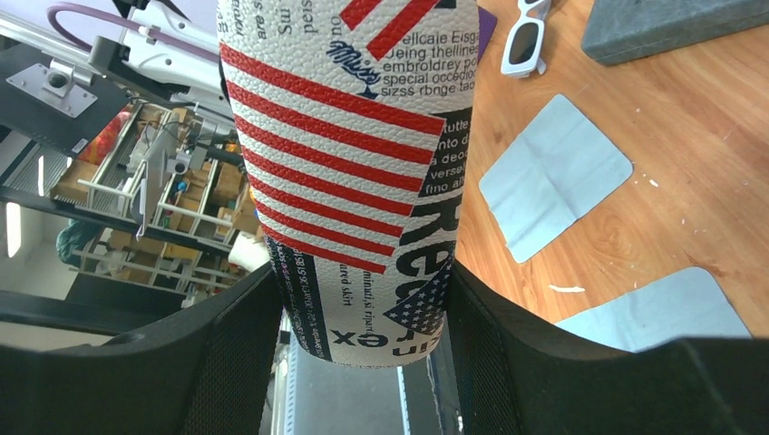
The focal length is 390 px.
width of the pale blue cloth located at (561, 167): 13cm
